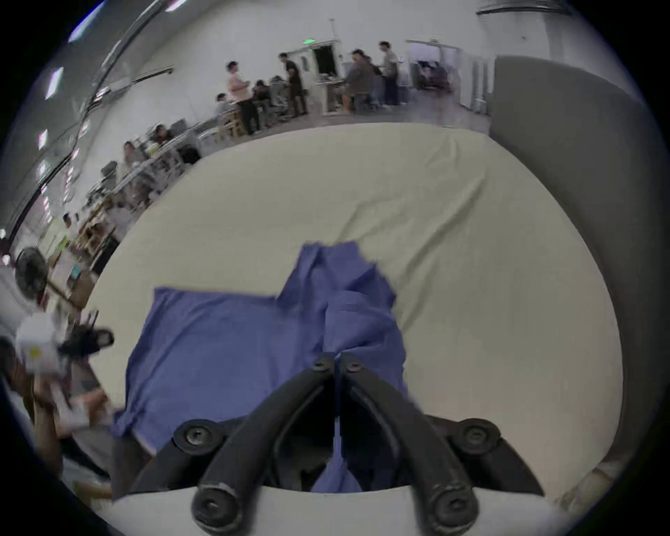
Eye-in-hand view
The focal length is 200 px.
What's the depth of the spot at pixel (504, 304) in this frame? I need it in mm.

237

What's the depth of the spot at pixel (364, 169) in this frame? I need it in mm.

535

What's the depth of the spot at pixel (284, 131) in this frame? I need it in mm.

3012

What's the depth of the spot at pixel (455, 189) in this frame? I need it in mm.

422

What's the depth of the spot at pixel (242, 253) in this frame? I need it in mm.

395

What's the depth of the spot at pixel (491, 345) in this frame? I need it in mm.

209

